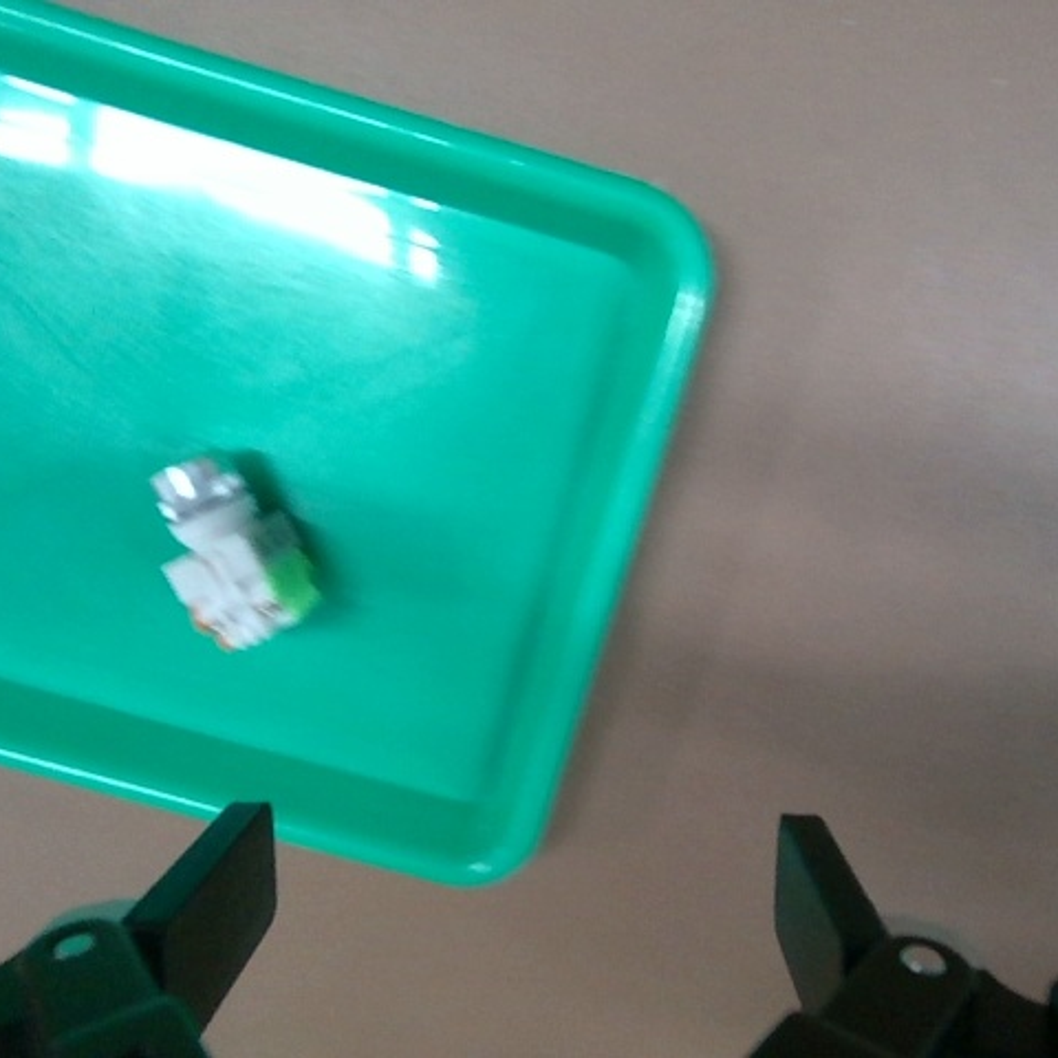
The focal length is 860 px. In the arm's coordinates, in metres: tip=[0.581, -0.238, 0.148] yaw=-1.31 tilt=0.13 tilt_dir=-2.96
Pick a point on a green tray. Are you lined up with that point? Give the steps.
Green tray: pixel (155, 252)
Going straight down, the gripper lands at: (554, 631)
Error right in the picture: about -0.130 m
Error up in the picture: about 0.132 m
Picture right, in the arm's axes = (cos(yaw), sin(yaw)) = (cos(-1.31), sin(-1.31)) = (0.258, -0.966)
Picture up, in the arm's axes = (-sin(yaw), cos(yaw)) = (0.966, 0.258)
Move = error right * picture right + error up * picture up = -0.130 * (0.258, -0.966) + 0.132 * (0.966, 0.258) = (0.094, 0.160) m
New position = tip + move = (0.581, -0.238) + (0.094, 0.160) = (0.675, -0.078) m
Distance to move = sqrt(0.094^2 + 0.160^2) = 0.186 m
Lined up (within 0.02 m)? 0.186 >= 0.02, so no
